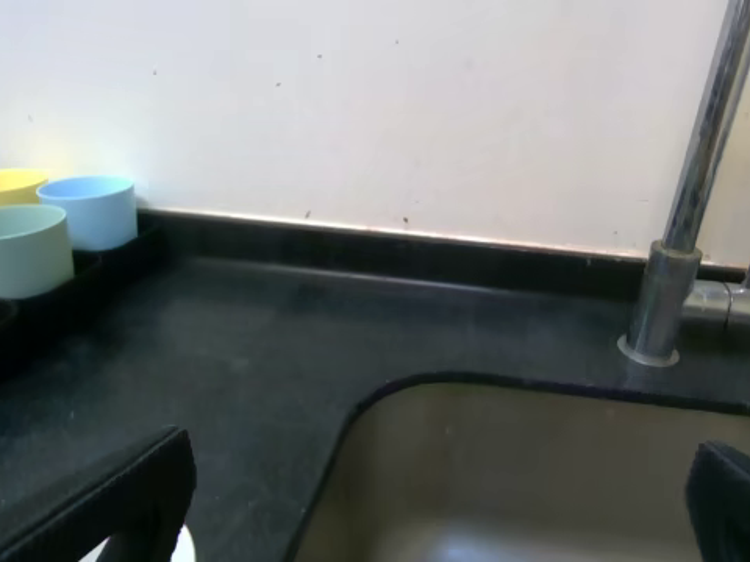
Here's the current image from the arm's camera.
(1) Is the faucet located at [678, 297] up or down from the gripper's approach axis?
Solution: down
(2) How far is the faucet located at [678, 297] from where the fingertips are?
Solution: 0.337 meters
